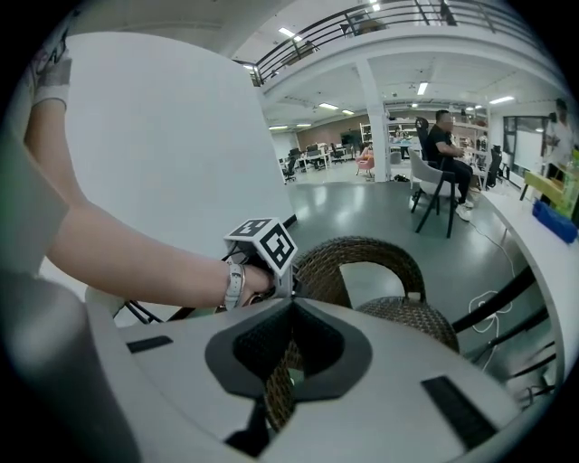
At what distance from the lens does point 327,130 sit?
6.64m

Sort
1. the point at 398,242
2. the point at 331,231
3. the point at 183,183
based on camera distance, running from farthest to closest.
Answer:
the point at 331,231 > the point at 398,242 > the point at 183,183

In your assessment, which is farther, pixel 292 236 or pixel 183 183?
pixel 292 236

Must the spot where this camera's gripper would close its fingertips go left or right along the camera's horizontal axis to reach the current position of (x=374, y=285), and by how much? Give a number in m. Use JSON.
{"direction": "right", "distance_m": 0.604}

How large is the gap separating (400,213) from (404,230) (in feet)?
1.16

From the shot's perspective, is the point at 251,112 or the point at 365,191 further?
the point at 365,191

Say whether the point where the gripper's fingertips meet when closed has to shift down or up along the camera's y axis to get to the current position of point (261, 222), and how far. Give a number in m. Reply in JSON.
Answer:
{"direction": "up", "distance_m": 0.066}

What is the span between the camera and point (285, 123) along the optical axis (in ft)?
17.78

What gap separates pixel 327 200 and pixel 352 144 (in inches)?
261.44

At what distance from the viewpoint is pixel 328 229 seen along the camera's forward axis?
160.5cm

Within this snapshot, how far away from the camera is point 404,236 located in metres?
1.14

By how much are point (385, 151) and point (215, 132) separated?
2.75 meters

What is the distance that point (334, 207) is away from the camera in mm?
2058

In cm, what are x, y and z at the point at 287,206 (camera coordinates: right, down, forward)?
(-7.6, -33.2, 180.8)

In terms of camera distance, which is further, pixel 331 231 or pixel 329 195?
pixel 329 195

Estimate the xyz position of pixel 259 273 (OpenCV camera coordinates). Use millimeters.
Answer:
(-50, 63, 195)

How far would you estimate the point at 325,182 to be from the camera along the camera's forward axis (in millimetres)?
3536

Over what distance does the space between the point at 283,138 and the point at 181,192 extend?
23.530 ft

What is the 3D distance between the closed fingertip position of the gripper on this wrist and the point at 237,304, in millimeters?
107

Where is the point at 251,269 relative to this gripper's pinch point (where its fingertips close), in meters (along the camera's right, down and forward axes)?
(-0.055, 0.004, 0.086)

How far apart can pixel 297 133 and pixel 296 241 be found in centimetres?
819.6

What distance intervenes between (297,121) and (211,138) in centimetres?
673.7

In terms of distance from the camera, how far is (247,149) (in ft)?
3.98

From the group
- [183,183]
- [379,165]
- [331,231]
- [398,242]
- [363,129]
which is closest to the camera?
[183,183]

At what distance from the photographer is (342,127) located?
243.53 inches

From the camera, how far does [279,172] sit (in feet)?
5.27

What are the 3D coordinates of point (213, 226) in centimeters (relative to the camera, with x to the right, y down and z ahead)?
(-68.3, -4.1, 107.1)
